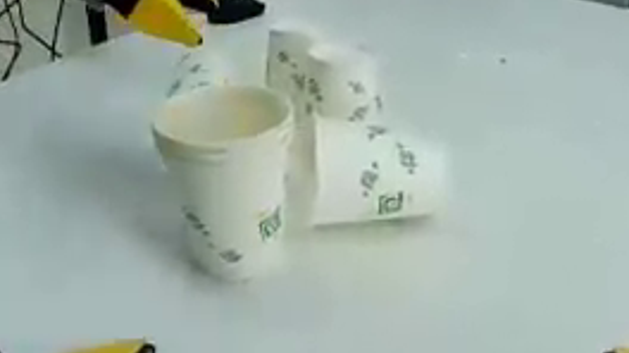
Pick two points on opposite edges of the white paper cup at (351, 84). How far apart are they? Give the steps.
True size ~ 5.5 cm
Edges: (307, 78), (380, 88)
Size in the image = sqrt((380 - 307)**2 + (88 - 78)**2) = 74 px
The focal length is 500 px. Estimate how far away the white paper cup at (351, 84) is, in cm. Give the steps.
Depth = focal length * true size / size in the image = 500 * 5.5 / 74 = 37.2 cm
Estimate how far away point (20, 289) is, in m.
0.230
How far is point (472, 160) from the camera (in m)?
0.396
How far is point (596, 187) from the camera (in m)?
0.367
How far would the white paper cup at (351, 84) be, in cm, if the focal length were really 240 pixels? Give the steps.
Depth = focal length * true size / size in the image = 240 * 5.5 / 74 = 17.8 cm
